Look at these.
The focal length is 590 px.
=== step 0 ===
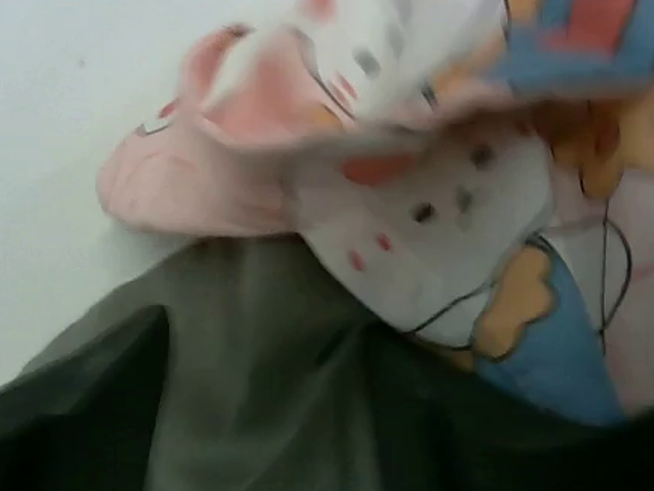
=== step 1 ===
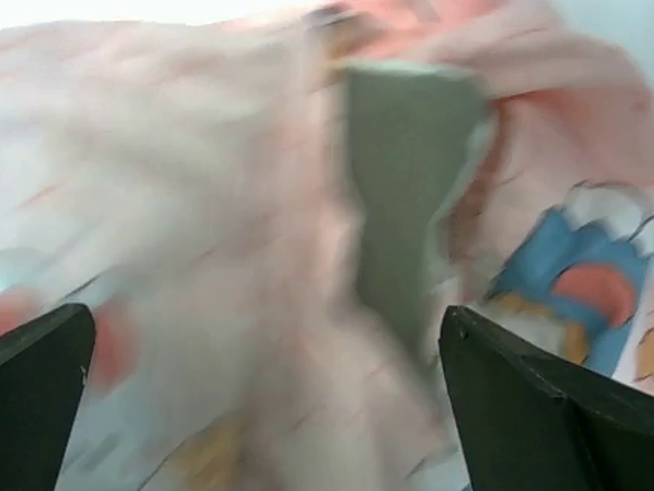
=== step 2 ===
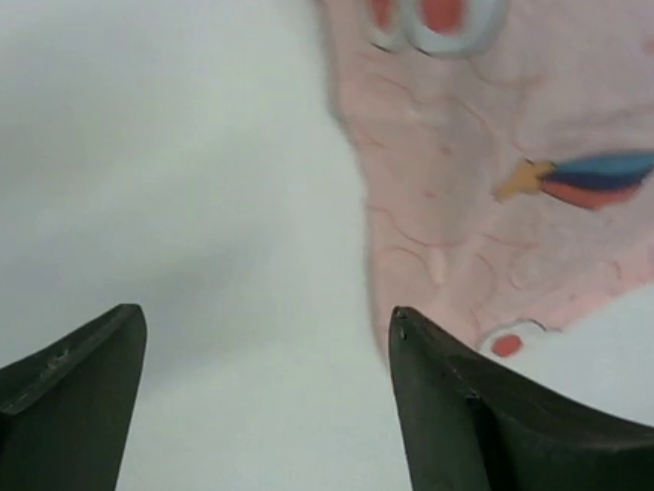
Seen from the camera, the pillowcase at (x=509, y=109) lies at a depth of 20.2cm.
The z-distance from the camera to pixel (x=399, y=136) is 23.1cm.
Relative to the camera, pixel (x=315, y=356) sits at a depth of 26.8cm.
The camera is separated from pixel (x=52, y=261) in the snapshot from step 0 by 28.1cm.
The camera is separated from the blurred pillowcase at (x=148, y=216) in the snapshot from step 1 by 16.3cm.
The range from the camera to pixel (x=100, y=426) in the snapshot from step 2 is 11.4cm.
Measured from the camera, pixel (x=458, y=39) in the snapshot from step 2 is 19.1cm away.
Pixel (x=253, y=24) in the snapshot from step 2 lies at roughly 21.0cm from the camera.
